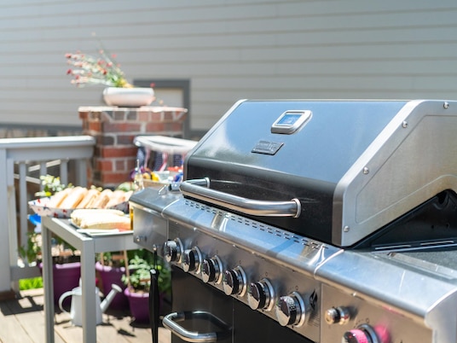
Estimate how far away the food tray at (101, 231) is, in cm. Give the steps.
Endpoints: (74, 227), (132, 231)
Actual size: about 23.3 cm
Size in pixels = sqrt((132 - 74)^2 + (231 - 227)^2) = 58 px
Focal length: about 640 px
Distance = focal length * actual size / size in pixels = 640 * 23.3 / 58 = 257.1 cm
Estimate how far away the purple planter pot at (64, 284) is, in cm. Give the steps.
Endpoints: (56, 264), (56, 305)
Actual size: about 24.3 cm
Size in pixels = 305 - 264 = 41 px
Distance = focal length * actual size / size in pixels = 640 * 24.3 / 41 = 379.3 cm
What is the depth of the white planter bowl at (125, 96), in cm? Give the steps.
Endpoints: (102, 96), (155, 97)
Actual size: about 34.0 cm
Size in pixels = sqrt((155 - 102)^2 + (97 - 96)^2) = 53 px
Distance = focal length * actual size / size in pixels = 640 * 34.0 / 53 = 410.6 cm
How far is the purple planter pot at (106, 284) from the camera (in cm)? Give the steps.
Endpoints: (110, 266), (115, 310)
Actual size: about 25.2 cm
Size in pixels = sqrt((115 - 110)^2 + (310 - 266)^2) = 44 px
Distance = focal length * actual size / size in pixels = 640 * 25.2 / 44 = 366.5 cm
